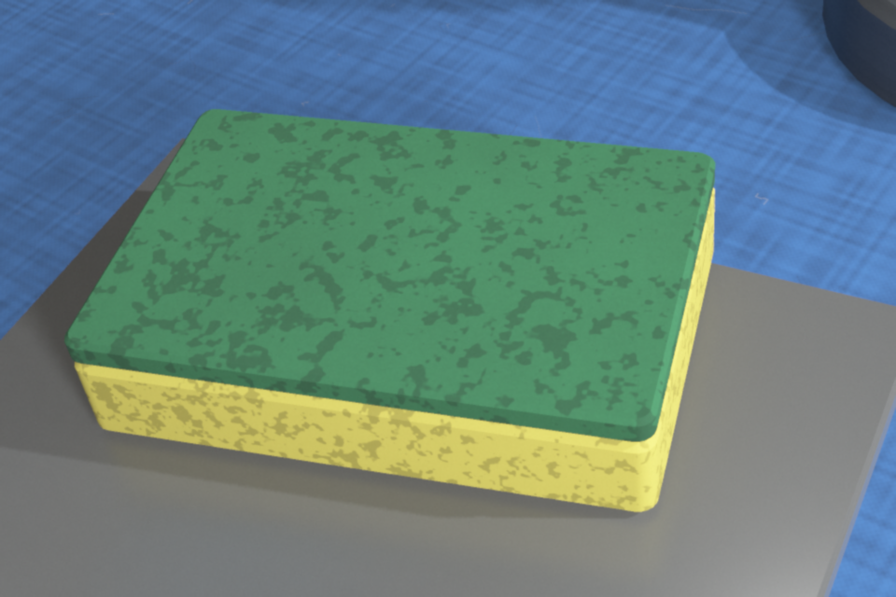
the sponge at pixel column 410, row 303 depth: 27.6 cm
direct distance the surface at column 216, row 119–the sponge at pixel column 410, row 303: 7.5 cm
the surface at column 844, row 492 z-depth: 26.8 cm
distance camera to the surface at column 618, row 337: 26.5 cm
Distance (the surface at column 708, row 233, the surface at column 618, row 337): 4.6 cm
